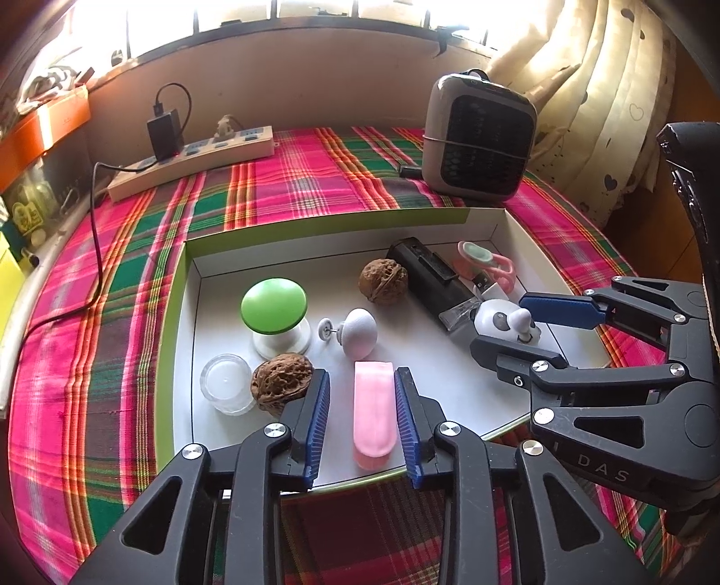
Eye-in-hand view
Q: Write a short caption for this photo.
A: Robot grippers reach toward small objects in a shallow box on a plaid tablecloth.
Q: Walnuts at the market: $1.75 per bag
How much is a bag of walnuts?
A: $1.75
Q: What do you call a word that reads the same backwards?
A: A palindrome
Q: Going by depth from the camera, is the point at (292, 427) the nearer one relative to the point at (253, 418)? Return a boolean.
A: True
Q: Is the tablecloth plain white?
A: No, it's colourful plaid
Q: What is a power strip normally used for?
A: Plugging in several electrical devices
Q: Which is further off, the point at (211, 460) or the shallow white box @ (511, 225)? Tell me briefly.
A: The shallow white box @ (511, 225) is deeper.
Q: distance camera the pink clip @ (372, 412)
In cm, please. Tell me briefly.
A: Around 10.7 centimetres.
